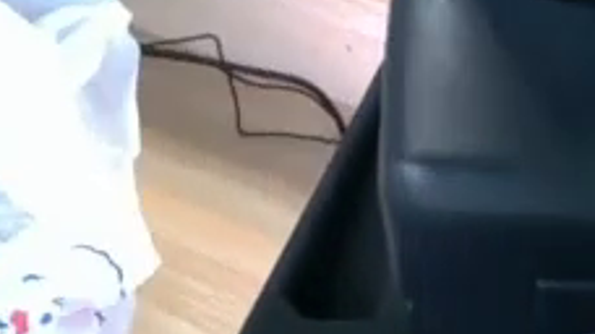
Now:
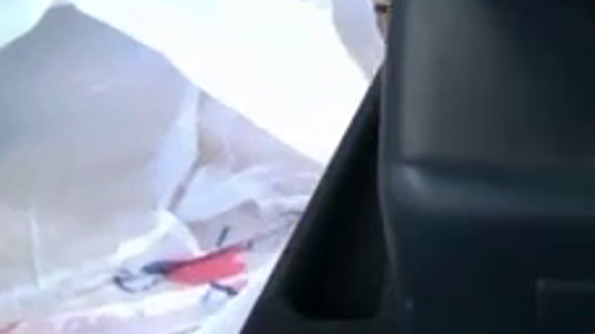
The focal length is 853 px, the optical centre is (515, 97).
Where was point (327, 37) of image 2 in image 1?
[48, 85]
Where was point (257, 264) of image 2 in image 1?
out of view
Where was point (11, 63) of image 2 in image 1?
out of view
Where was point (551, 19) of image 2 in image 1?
on the gripper
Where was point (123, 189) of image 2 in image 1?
out of view
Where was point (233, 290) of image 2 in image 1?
out of view
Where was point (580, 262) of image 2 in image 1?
on the gripper
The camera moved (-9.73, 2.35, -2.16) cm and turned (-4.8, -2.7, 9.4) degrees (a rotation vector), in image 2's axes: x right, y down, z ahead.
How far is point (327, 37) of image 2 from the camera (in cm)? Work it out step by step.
In image 1: (48, 85)
Lens distortion: small
Without the rotation = (48, 85) rotated by (4.8, 2.7, -9.4) degrees = (97, 86)
Shift in x = 97 - 327 = -230 px
Pixels from centre = 97 - 515 = -418 px
Depth = (focal length * move right - pixels from centre * move ahead) / shift = (853 * (-9.73) - (-418) * (-2.16)) / (-230) = (-8299.69 - 902.88) / (-230) = -9202.57 / (-230) = 40.0 cm
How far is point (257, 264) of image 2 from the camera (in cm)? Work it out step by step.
In image 1: out of view, so can't triangulate
Depth by eye ≈ 40.4 cm
